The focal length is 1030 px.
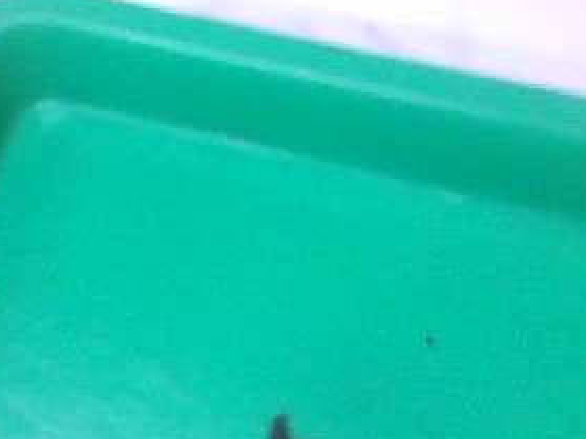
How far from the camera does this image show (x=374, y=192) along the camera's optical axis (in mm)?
314

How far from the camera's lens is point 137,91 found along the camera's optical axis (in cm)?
31.6

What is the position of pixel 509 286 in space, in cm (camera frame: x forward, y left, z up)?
(30.1, -6.0, -1.9)

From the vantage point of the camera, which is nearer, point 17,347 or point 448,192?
point 17,347

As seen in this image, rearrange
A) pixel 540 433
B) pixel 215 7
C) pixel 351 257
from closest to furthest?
pixel 540 433
pixel 351 257
pixel 215 7

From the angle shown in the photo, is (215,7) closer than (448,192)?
No

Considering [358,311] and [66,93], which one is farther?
[66,93]

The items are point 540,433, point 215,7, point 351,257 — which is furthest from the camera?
point 215,7

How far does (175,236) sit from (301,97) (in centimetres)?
5.5

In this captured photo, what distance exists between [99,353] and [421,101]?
0.376ft

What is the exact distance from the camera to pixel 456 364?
0.958 ft

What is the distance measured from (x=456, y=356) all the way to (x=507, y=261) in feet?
0.106

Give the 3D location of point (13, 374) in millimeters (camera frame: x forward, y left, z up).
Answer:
(288, 80, -44)

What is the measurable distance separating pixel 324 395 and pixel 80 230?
0.289 ft

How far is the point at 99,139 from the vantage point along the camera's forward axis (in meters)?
0.321

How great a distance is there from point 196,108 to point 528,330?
4.56 inches

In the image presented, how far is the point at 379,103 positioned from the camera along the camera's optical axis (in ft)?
0.974

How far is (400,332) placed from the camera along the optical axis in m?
0.295

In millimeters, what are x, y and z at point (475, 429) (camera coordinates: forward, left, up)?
(285, -49, -57)

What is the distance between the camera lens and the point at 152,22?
0.305m

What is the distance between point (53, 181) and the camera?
31.4 cm

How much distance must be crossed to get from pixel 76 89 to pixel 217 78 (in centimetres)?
4.8

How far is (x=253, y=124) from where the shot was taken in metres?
0.315
